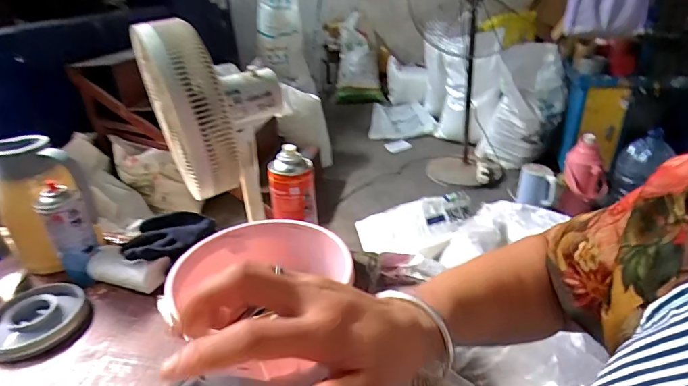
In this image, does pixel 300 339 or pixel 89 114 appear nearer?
pixel 300 339

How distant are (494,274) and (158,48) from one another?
684 mm

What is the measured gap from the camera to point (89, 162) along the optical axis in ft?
6.60

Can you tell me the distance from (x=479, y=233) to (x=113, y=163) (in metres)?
1.80

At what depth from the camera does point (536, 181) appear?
6.334 ft

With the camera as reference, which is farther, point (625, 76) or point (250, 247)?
point (625, 76)

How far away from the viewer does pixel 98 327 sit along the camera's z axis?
642mm

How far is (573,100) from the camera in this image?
86.64 inches

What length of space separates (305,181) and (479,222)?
692 millimetres

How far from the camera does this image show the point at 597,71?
6.537ft

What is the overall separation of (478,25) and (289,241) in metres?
2.19

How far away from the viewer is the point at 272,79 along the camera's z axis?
3.047ft

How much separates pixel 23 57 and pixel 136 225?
33.91 inches

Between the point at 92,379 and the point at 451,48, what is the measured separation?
2222mm

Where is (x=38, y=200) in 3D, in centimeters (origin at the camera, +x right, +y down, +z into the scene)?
(-48.1, 1.2, 67.1)

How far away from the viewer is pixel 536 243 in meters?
0.39

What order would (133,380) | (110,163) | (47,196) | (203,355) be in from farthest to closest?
(110,163) > (47,196) > (133,380) > (203,355)

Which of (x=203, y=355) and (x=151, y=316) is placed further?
(x=151, y=316)

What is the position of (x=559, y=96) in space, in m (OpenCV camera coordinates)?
(1.141, -0.511, 2.254)

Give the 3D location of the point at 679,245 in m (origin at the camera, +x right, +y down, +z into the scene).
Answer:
(0.189, 0.029, 0.239)

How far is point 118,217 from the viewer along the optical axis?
1.98 meters

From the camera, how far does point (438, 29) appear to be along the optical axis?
237.4cm

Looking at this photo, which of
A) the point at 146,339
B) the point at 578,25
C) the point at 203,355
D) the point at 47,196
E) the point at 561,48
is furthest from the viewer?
the point at 561,48
